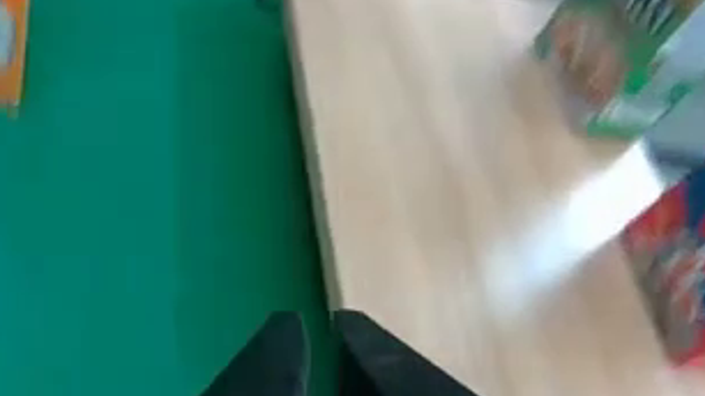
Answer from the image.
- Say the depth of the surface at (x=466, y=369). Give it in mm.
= 296
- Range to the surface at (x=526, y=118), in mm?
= 409
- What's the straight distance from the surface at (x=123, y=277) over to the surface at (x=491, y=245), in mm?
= 162
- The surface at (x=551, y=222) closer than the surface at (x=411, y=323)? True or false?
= false
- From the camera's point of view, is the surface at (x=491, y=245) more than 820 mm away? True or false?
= false
